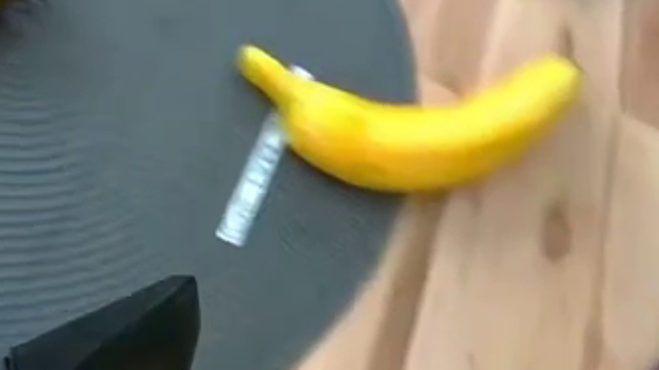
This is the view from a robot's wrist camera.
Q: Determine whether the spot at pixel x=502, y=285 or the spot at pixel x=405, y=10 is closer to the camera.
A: The spot at pixel x=502, y=285, it seems.
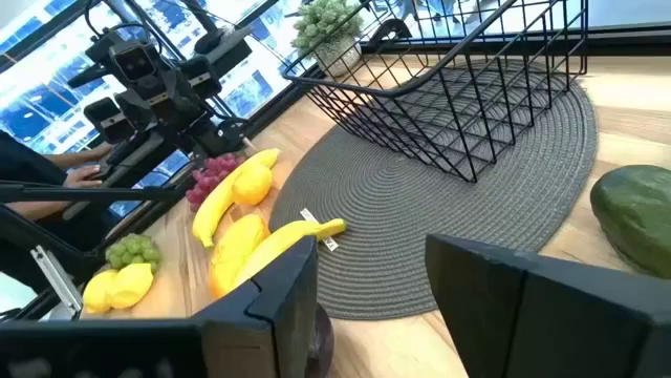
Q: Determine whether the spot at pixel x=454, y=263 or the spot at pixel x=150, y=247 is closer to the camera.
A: The spot at pixel x=454, y=263, it seems.
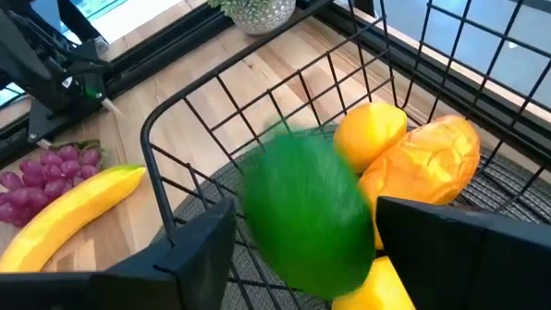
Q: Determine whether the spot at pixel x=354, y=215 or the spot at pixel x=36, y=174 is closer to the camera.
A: The spot at pixel x=354, y=215, it seems.
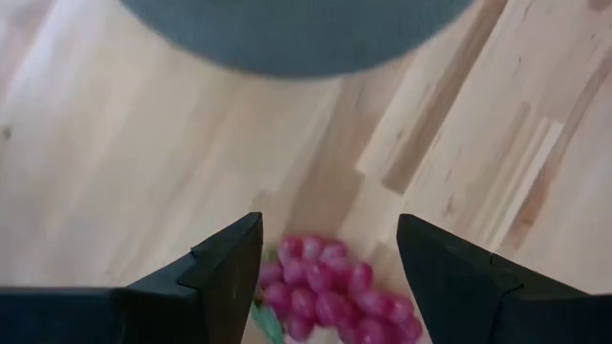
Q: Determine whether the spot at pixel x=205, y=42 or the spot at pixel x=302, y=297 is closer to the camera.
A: The spot at pixel x=302, y=297, it seems.
